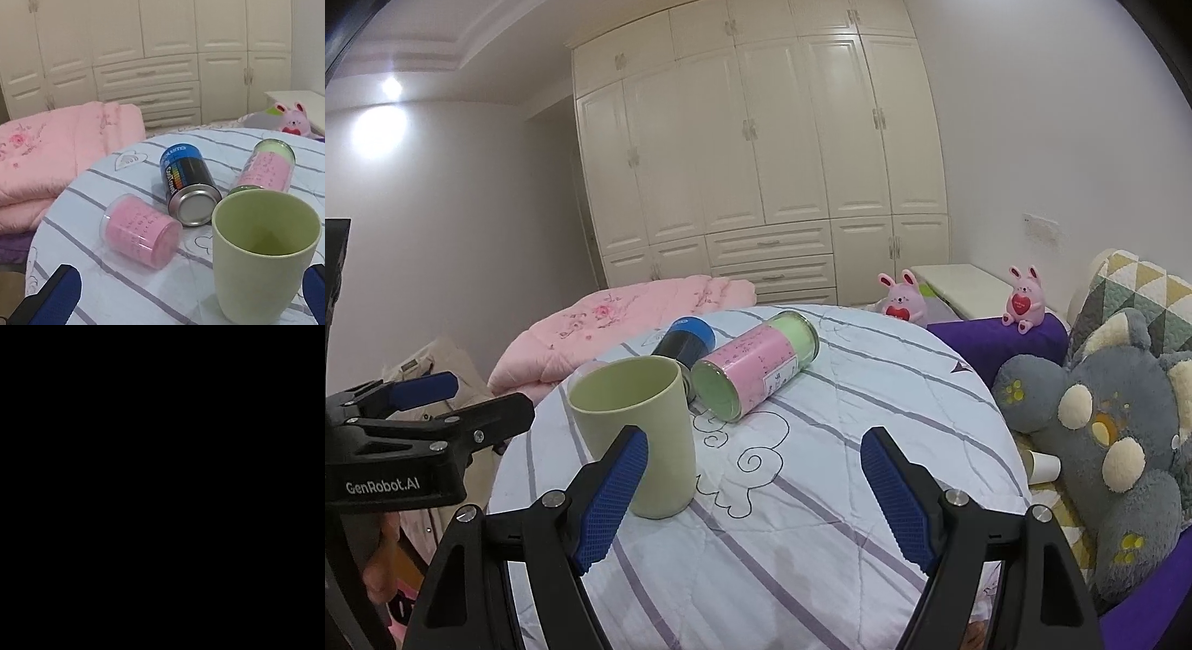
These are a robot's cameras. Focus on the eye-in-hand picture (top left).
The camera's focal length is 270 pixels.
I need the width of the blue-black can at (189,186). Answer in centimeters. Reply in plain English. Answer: The physical width of the blue-black can at (189,186) comes out to 6.0 centimeters.
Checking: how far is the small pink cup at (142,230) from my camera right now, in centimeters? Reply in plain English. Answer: The z-distance from the camera to the small pink cup at (142,230) is 26.0 centimeters.
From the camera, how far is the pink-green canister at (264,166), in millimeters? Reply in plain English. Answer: In this image, the depth of the pink-green canister at (264,166) is roughly 312 millimeters.
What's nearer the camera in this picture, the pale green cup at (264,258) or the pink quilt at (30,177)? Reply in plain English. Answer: Between the pale green cup at (264,258) and the pink quilt at (30,177), the one more in the foreground is the pale green cup.
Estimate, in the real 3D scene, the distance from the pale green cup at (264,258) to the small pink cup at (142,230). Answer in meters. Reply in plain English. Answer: Taking depth into account, the pale green cup at (264,258) and the small pink cup at (142,230) are 0.141 meters apart.
